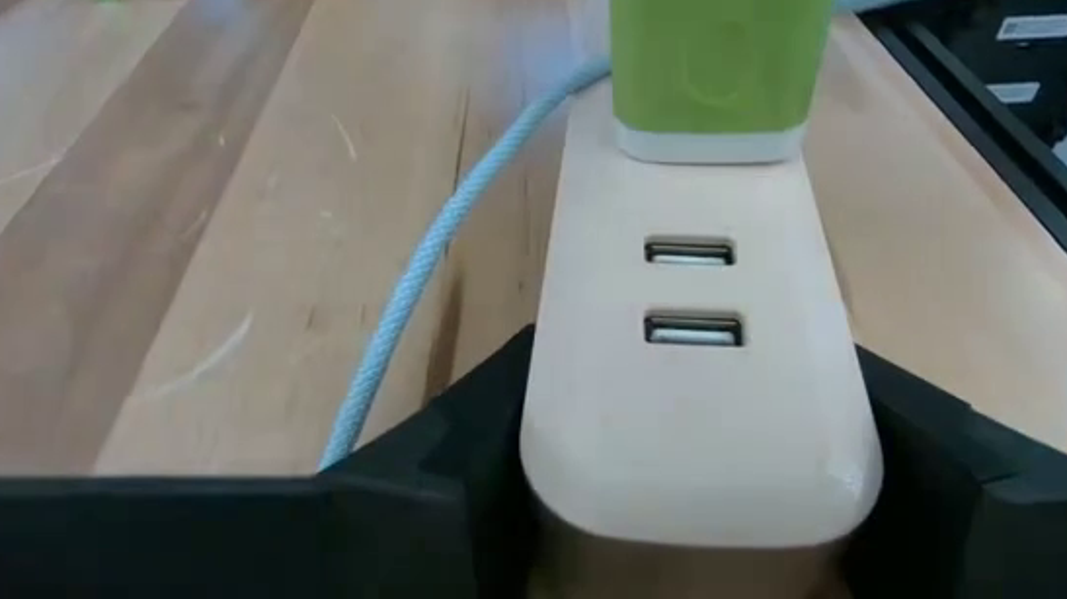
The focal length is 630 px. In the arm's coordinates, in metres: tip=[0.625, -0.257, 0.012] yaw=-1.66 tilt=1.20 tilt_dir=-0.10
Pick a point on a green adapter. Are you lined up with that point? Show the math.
Green adapter: at (724, 14)
Where the gripper would land, going straight down: (660, 365)
Gap right in the picture ≈ 0.009 m
Gap up in the picture ≈ 0.028 m
Picture right, in the arm's axes = (cos(yaw), sin(yaw)) = (cos(-1.66), sin(-1.66)) = (-0.089, -0.996)
Picture up, in the arm's axes = (-sin(yaw), cos(yaw)) = (0.996, -0.089)
Move = gap right * picture right + gap up * picture up = 0.009 * (-0.089, -0.996) + 0.028 * (0.996, -0.089) = (0.027, -0.011) m
Target = tip + move = (0.625, -0.257) + (0.027, -0.011) = (0.652, -0.268) m
Length of the move = sqrt(0.027^2 + (-0.011)^2) = 0.029 m
Lined up (within 0.02 m)? 0.029 >= 0.02, so no
